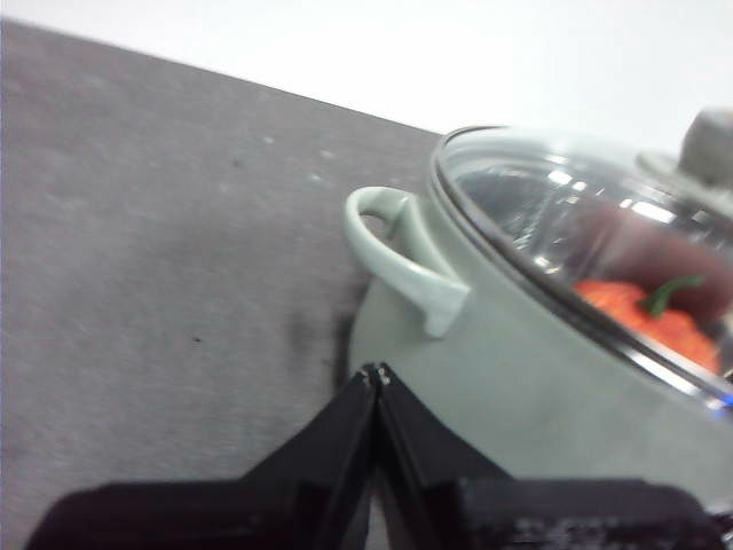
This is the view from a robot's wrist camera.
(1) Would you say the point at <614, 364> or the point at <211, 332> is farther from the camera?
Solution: point at <211, 332>
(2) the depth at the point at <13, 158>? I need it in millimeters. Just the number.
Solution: 376
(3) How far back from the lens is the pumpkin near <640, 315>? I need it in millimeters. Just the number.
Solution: 292
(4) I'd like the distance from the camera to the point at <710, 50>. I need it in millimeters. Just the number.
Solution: 771
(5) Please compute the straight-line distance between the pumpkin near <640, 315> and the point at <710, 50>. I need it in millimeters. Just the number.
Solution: 692
